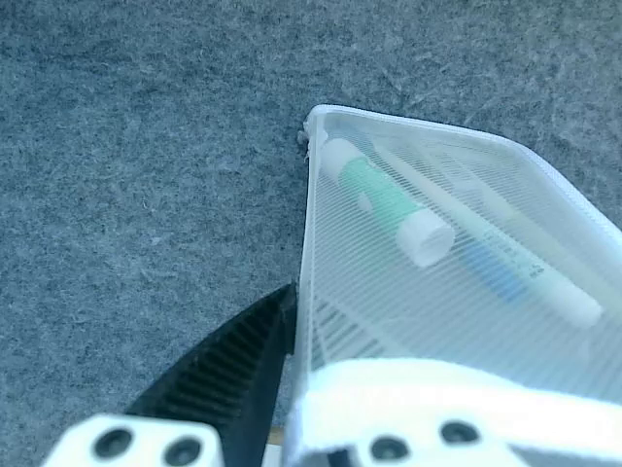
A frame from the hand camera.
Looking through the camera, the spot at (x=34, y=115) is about 23.3 cm away.
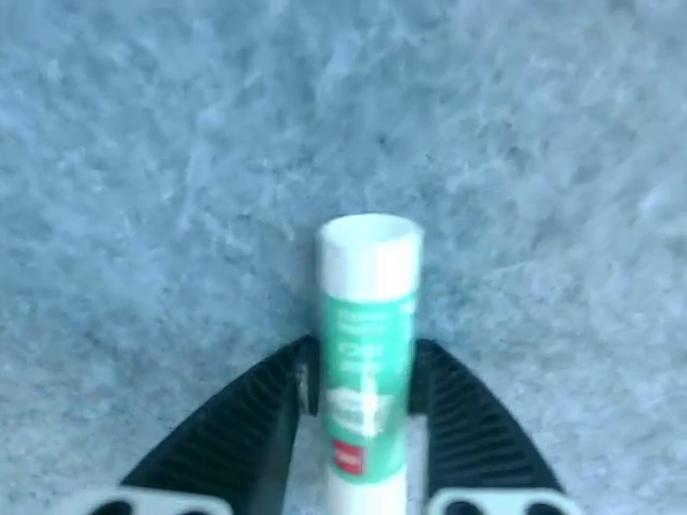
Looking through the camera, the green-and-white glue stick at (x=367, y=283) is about 9.2 cm away.
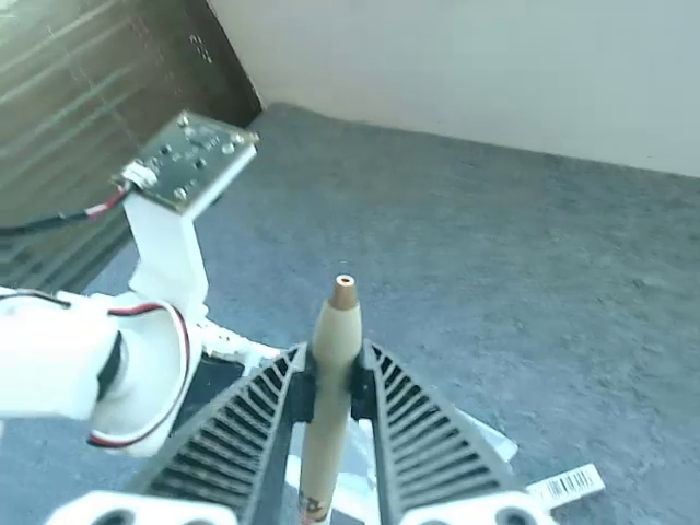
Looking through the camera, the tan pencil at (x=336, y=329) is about 11.6 cm away.
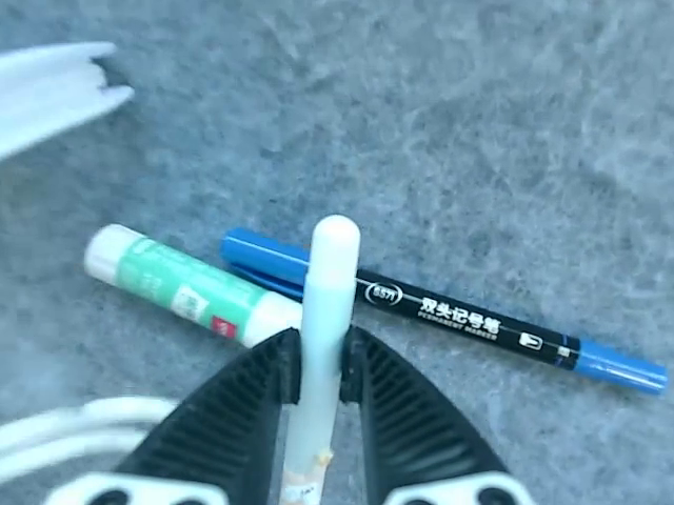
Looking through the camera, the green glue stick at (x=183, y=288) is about 15.0 cm away.
